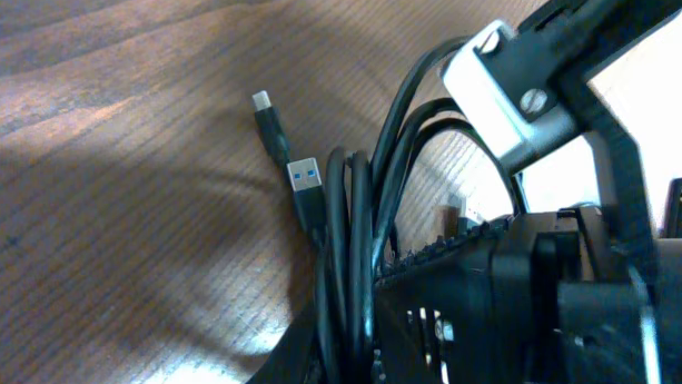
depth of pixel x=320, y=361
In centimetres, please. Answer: From where the picture was taken, pixel x=320, y=361 is about 7.3 centimetres away.
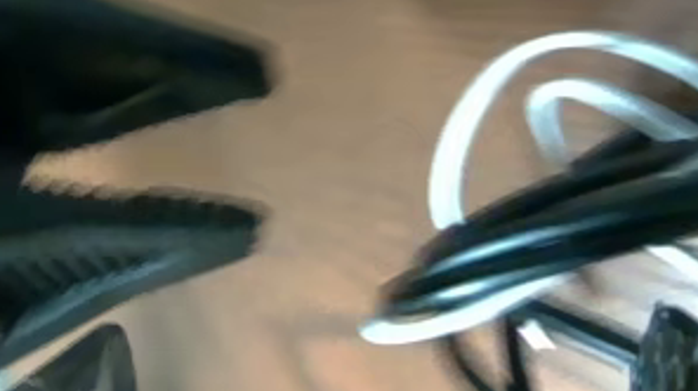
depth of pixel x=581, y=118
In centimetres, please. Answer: From where the picture was taken, pixel x=581, y=118 is about 19.3 centimetres away.
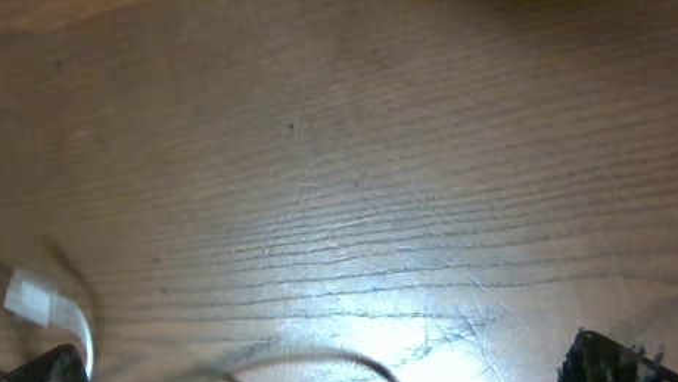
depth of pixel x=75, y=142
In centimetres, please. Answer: From where the picture was taken, pixel x=75, y=142 is about 24.3 centimetres away.
